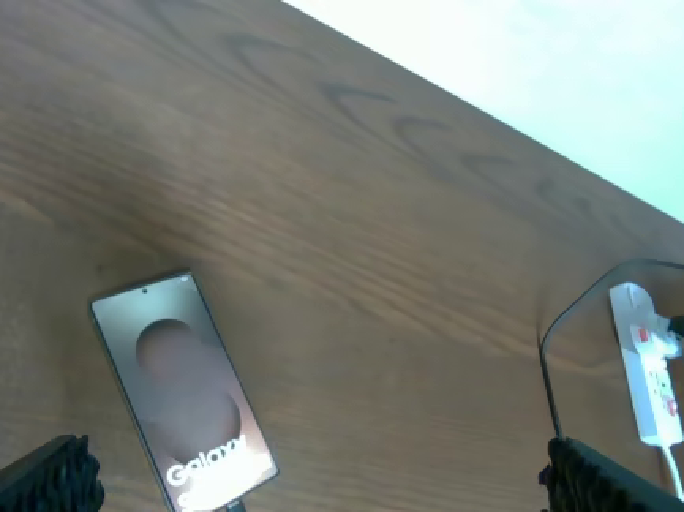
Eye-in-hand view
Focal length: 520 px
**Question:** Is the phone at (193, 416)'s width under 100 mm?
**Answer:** Yes

